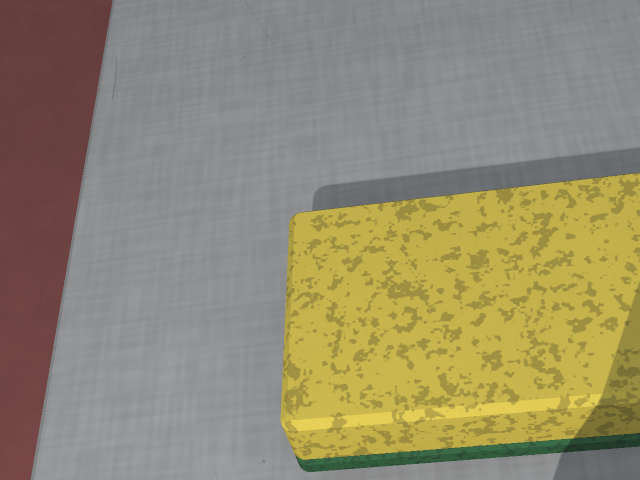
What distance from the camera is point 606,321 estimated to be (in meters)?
0.262

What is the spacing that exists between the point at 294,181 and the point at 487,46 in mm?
87

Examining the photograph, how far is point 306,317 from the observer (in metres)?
0.281

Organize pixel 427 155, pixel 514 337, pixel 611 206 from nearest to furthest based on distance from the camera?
pixel 514 337 → pixel 611 206 → pixel 427 155

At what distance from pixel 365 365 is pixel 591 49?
0.157 metres

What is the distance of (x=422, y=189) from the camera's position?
0.335m

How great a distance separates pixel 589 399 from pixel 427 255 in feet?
0.198

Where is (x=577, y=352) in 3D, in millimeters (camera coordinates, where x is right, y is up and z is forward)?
(63, -28, 258)

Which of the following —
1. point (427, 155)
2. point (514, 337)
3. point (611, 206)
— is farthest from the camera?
point (427, 155)

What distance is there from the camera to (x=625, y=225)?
0.280 meters

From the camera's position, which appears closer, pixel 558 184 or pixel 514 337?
pixel 514 337

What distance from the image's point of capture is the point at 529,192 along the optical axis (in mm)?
294

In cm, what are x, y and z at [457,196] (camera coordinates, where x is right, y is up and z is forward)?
(3.9, 1.2, 29.8)

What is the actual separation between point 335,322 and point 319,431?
3.1 cm

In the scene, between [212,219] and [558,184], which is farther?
[212,219]

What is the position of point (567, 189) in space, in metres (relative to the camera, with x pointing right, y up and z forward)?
(0.068, 0.014, 0.292)

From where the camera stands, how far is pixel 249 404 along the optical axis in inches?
11.68

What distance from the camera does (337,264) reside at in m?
0.291

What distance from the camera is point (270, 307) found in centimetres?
31.7

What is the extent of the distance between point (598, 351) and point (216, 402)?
0.353 feet

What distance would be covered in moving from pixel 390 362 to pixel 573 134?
0.115 meters

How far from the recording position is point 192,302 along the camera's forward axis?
32.4 centimetres

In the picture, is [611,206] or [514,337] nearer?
[514,337]
